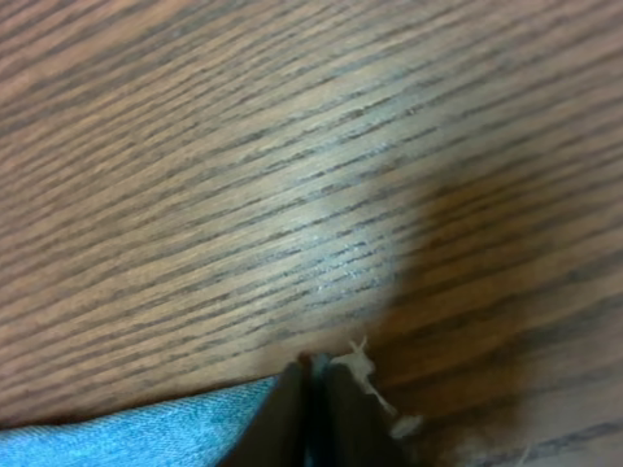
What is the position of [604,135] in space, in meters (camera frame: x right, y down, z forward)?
(0.059, -0.020, 0.083)

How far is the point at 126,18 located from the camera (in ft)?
0.34

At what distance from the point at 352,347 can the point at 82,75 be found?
96mm

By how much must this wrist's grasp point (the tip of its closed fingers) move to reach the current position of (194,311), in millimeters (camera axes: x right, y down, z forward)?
(-30, -15, 10)

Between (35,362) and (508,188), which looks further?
(35,362)

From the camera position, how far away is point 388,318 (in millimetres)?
95

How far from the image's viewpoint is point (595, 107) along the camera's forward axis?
0.271ft

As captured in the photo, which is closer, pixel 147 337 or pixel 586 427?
pixel 586 427

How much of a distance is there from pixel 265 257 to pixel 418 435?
0.05 m

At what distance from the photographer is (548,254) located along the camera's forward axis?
3.40 inches

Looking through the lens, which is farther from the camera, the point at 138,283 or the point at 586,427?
the point at 138,283

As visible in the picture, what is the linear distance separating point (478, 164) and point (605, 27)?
35 millimetres

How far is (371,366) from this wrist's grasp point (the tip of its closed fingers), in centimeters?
1.4

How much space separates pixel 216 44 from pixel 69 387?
0.10 meters

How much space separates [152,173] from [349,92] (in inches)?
2.05

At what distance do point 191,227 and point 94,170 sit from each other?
0.102ft

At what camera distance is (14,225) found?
0.12 meters

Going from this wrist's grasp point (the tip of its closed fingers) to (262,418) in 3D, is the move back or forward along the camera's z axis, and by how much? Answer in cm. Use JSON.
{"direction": "back", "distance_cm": 2.8}

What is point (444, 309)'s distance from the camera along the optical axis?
92 millimetres

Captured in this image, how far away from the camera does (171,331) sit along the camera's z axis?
10.7 centimetres

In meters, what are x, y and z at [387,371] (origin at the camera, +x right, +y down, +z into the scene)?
(0.017, 0.031, 0.095)

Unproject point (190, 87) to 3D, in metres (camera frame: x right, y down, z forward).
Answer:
(-0.029, -0.035, 0.101)

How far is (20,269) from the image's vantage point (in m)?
0.12

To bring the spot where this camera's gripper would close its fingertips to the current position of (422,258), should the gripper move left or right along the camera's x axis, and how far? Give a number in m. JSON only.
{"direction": "right", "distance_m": 0.024}

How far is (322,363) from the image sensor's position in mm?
98
